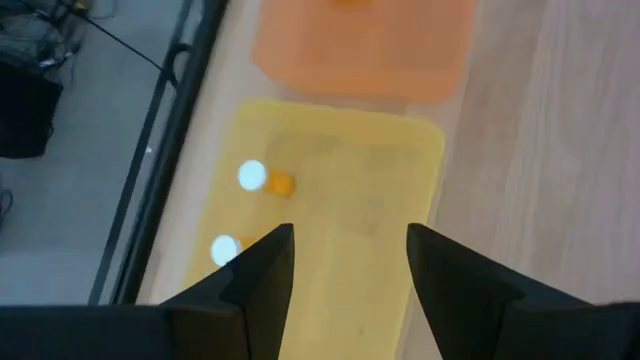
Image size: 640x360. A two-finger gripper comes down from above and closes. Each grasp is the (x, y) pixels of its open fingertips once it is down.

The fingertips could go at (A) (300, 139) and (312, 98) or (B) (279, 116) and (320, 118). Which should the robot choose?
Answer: A

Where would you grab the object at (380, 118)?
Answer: [[304, 138], [308, 99]]

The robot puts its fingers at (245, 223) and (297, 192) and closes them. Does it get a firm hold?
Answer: No

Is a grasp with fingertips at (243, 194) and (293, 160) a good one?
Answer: Yes

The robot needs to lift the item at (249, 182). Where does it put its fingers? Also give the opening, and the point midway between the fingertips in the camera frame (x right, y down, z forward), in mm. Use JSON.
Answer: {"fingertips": [[261, 205], [278, 157]], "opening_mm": 47, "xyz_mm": [-49, -1, 300]}

